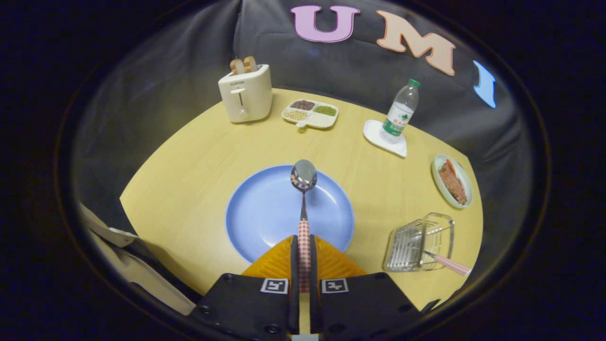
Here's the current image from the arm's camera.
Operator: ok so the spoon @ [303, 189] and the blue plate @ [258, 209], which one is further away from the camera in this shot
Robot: The blue plate.
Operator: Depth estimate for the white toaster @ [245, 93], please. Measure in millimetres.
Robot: 325mm.
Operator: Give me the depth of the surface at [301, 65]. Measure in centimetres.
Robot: 50.0cm.
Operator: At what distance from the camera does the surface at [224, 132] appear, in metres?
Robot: 0.386m.
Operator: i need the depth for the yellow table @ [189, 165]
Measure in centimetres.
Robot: 31.4cm.
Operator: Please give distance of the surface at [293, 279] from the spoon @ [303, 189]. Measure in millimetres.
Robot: 152mm.
